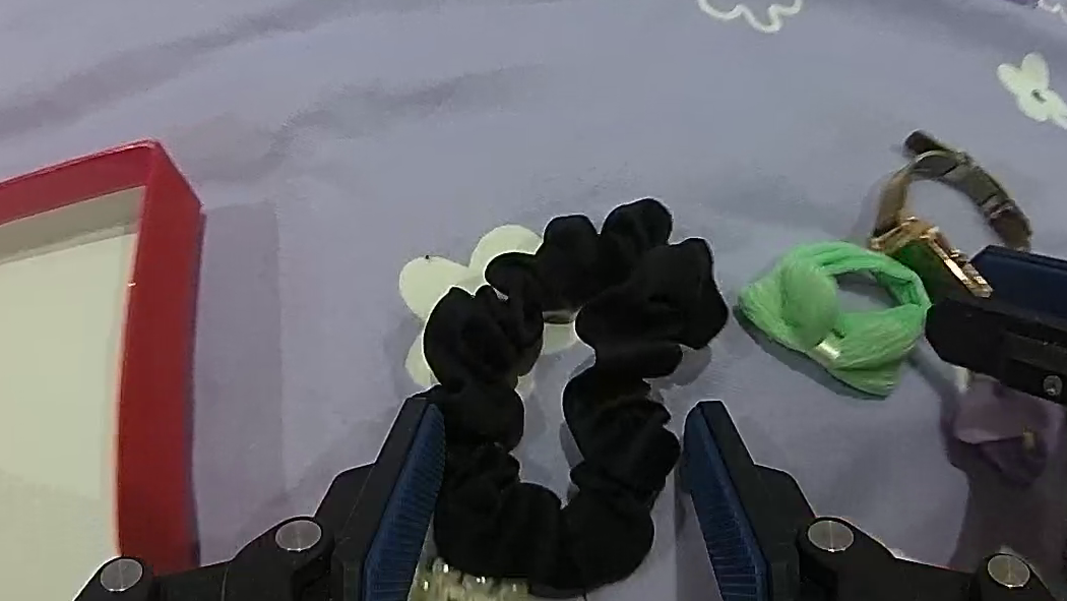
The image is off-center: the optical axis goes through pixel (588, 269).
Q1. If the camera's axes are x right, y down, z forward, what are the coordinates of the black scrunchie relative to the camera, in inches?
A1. [0.6, 0.3, 4.8]

